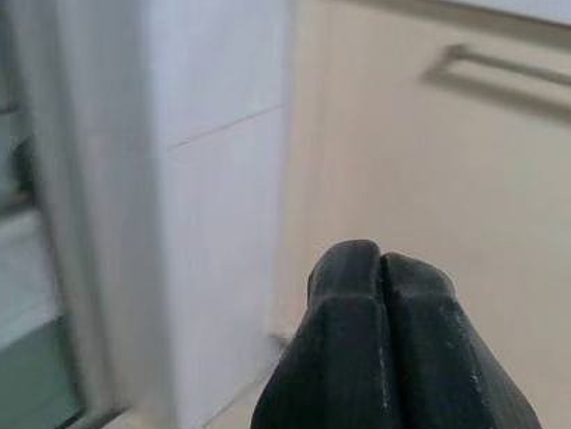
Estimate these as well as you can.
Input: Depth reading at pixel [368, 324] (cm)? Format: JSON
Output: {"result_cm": 7.1}
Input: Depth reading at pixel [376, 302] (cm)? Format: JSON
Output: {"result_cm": 7.6}
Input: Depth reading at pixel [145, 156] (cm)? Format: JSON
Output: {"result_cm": 71.1}
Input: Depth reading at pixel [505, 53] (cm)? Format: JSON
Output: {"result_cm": 62.4}
